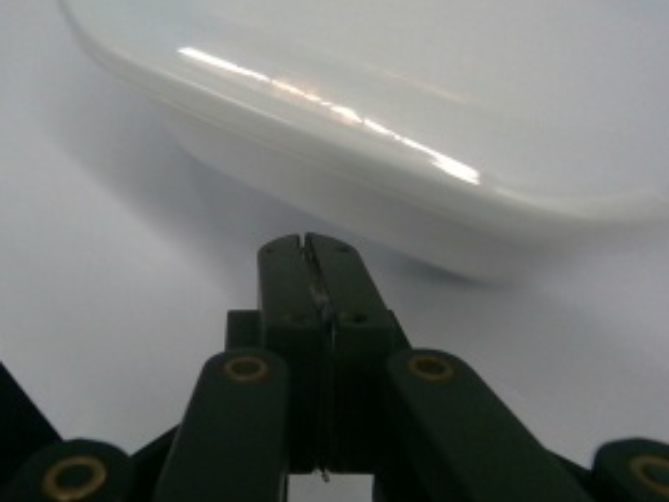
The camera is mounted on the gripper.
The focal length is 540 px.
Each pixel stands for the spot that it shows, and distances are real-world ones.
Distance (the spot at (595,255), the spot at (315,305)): 9cm
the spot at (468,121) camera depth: 15cm
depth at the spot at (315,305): 9cm
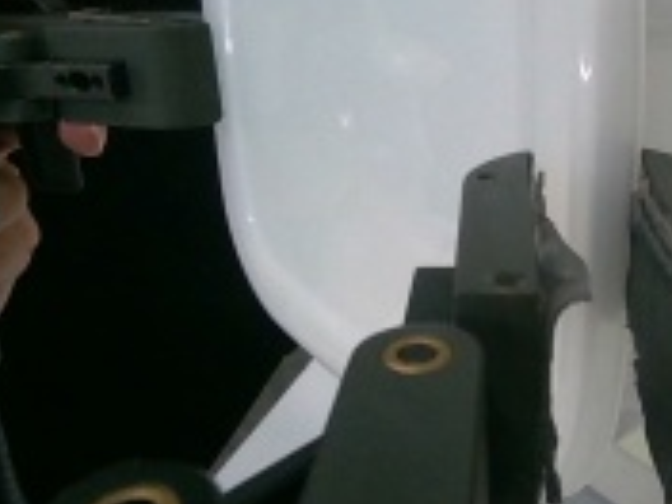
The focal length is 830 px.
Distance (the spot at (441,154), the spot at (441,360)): 7cm
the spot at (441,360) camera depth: 7cm
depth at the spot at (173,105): 20cm
